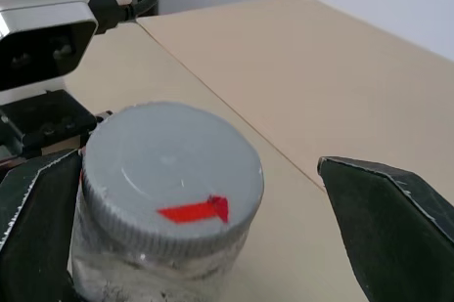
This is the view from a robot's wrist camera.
> Would you say the grey lid seen at (170, 172) is wider than 2 centimetres?
yep
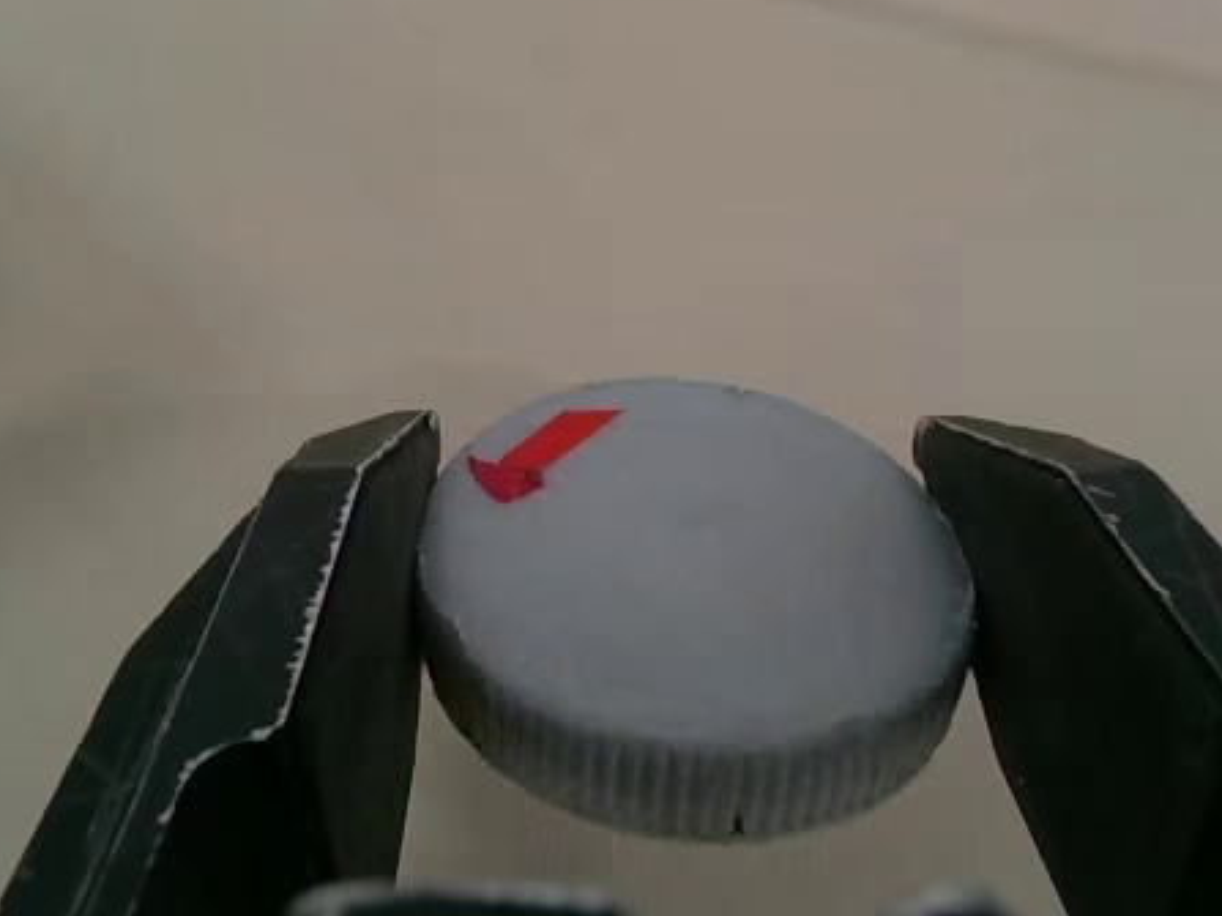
> Would you say the lid seen at (690, 597) is wider than 2 centimetres?
yep
